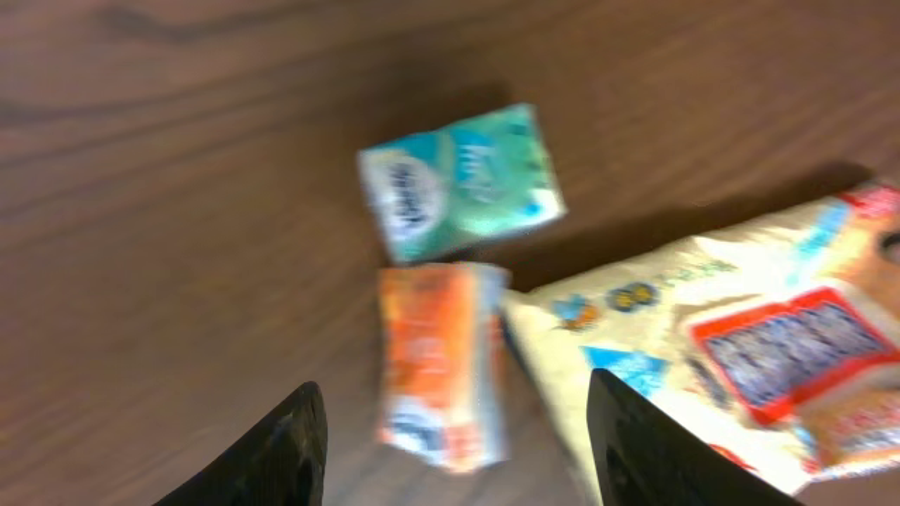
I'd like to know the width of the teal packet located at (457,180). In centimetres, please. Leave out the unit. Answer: 5.0
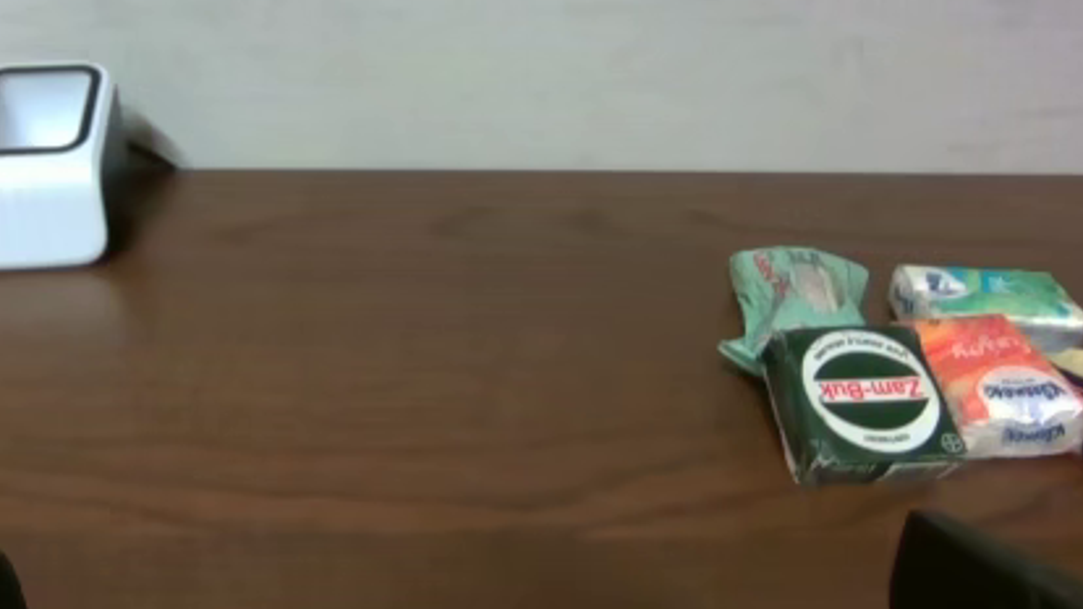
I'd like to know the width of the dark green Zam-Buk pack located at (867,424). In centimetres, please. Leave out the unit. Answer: 6.4
